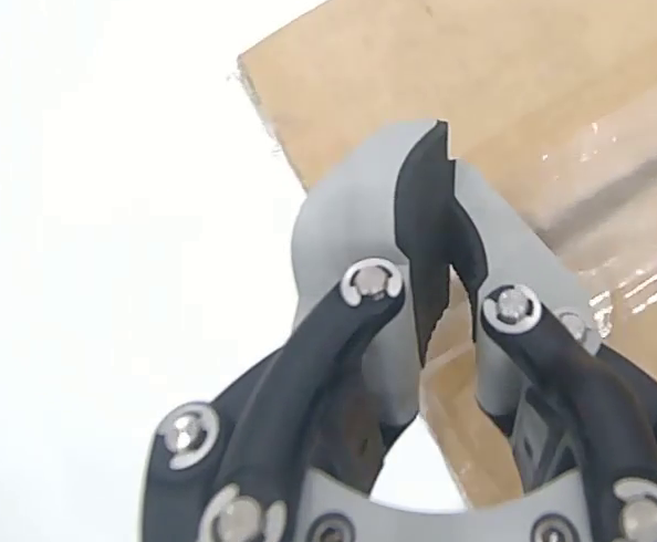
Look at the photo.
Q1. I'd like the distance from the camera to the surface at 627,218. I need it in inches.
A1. 6.4 inches

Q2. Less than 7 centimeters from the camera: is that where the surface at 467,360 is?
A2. no

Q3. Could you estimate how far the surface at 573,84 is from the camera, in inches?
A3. 6.6 inches

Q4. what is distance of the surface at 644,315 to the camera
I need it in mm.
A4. 159 millimeters

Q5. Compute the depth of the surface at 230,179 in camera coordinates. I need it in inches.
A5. 15.2 inches

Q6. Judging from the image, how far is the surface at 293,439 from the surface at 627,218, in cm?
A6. 13.9 centimeters

